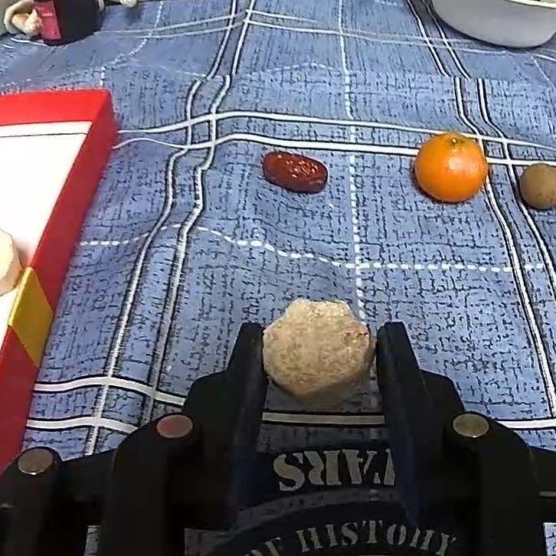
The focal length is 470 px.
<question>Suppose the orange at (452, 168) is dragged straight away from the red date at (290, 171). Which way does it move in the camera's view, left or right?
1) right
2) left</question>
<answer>1</answer>
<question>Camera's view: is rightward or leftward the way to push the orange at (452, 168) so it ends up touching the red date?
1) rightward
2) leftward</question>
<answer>2</answer>
